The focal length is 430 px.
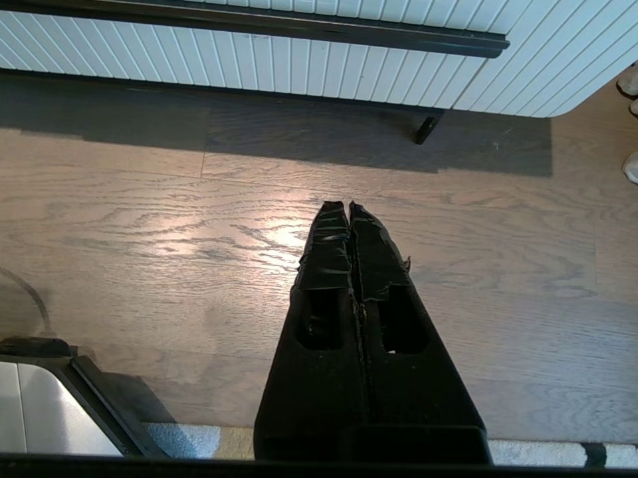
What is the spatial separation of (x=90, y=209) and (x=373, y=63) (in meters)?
0.45

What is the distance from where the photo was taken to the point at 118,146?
64.6cm

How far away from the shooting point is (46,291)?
0.60 m

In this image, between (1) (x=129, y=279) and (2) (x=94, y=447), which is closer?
(2) (x=94, y=447)

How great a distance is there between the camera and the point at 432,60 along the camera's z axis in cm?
46.3

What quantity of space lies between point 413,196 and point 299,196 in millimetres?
174

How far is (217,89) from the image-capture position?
666 mm

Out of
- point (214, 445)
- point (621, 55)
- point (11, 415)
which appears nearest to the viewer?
point (11, 415)

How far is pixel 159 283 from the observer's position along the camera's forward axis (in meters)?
0.61

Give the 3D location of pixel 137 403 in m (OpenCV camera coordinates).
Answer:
(-0.251, 0.227, 0.577)

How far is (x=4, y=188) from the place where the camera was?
2.035 ft

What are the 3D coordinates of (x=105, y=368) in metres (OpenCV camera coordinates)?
(-0.298, 0.181, 0.584)

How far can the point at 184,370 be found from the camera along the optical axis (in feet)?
1.93

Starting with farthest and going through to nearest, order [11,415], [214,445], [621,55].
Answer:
[214,445], [621,55], [11,415]

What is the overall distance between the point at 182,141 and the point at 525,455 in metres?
0.66

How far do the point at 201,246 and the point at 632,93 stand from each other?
728 mm

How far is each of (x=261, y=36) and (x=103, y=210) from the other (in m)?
0.36

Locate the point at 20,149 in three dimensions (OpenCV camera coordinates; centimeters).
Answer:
(-45.5, -13.7, 63.3)

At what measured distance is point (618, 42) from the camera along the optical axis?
1.371 feet

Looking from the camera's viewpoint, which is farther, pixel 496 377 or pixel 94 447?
pixel 496 377

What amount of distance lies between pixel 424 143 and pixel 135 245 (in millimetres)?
466

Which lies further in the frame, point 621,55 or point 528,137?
point 528,137

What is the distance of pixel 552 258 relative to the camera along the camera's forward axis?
649 millimetres
